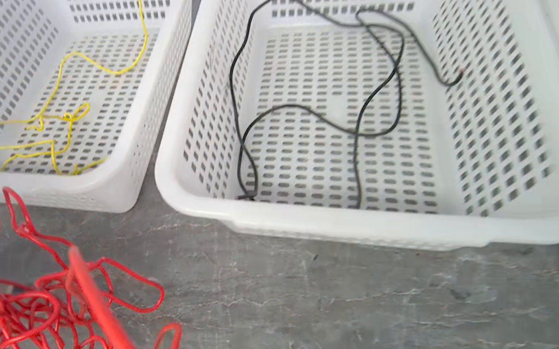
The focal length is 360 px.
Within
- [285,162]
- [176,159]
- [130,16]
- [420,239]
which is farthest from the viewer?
[130,16]

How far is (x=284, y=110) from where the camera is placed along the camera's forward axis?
40.0 cm

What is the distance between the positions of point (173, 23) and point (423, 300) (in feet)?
1.000

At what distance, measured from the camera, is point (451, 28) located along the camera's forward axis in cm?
40.5

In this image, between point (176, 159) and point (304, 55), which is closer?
point (176, 159)

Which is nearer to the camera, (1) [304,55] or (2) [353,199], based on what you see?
(2) [353,199]

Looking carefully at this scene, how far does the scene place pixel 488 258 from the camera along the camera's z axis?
1.034ft

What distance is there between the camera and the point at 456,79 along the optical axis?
1.233 feet

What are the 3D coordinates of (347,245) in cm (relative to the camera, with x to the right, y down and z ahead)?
(5.6, 5.8, 32.2)

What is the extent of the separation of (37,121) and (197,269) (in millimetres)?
284

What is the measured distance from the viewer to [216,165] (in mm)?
319

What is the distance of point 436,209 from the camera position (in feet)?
1.090

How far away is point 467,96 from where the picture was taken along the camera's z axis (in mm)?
352

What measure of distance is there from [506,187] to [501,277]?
0.234 ft

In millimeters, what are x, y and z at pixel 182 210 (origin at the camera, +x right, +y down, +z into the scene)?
(-63, 22, 226)

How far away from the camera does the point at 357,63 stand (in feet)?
1.423

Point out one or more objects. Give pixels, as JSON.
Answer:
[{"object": "black cable", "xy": [293, 100]}, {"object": "yellow cable", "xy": [60, 127]}]

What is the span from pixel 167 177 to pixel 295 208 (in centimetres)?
8.8
